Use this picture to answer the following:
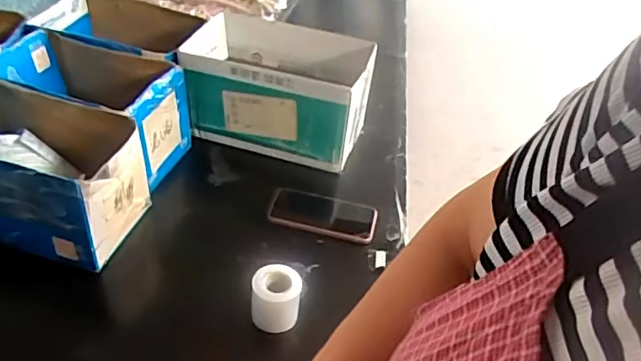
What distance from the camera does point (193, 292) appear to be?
0.758 meters

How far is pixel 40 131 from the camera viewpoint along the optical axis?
81.1 cm

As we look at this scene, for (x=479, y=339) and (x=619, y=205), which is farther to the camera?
(x=479, y=339)

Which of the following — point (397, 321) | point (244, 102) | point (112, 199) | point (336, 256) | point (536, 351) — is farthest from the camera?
point (244, 102)

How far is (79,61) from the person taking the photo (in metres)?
0.960

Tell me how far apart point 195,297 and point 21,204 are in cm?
26.0

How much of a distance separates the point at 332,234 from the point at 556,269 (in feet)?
1.942

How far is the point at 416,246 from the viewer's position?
445 millimetres

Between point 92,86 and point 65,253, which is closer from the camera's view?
point 65,253

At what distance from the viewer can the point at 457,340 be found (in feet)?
0.875

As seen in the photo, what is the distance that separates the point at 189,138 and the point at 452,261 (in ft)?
2.118

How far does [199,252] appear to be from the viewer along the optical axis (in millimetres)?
804

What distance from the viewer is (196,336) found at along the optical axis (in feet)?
2.287

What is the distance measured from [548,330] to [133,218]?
681mm

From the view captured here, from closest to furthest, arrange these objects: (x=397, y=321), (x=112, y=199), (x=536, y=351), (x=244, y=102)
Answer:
(x=536, y=351)
(x=397, y=321)
(x=112, y=199)
(x=244, y=102)

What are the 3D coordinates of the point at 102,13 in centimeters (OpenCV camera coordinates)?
(-44.6, -33.5, 111.6)

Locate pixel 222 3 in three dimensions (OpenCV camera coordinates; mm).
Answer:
(-237, -415, 1324)

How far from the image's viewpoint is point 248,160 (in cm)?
97.1

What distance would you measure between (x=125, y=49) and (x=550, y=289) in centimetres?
84.6

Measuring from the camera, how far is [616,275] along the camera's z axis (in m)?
0.215

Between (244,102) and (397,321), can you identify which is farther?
(244,102)

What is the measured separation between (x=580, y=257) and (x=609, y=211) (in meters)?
0.022

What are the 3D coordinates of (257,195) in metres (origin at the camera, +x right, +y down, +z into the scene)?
(-0.106, 0.027, 0.886)
